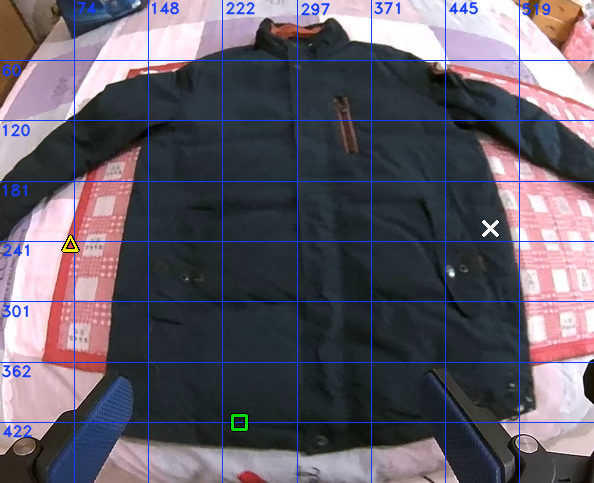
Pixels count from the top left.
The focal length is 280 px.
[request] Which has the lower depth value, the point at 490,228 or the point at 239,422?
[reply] the point at 239,422
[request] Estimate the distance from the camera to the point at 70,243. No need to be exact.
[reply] 0.37 m
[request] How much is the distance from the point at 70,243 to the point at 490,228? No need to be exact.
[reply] 0.66 m
